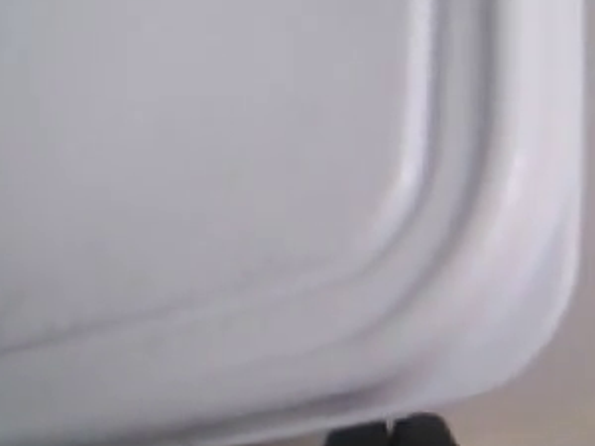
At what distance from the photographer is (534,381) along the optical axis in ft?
0.51

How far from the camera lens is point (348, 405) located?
0.16 m

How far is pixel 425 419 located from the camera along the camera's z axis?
11.4cm

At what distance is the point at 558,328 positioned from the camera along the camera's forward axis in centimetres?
15.5

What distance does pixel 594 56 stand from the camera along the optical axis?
16.3cm

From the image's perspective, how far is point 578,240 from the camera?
0.16 m

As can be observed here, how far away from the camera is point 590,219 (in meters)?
0.16
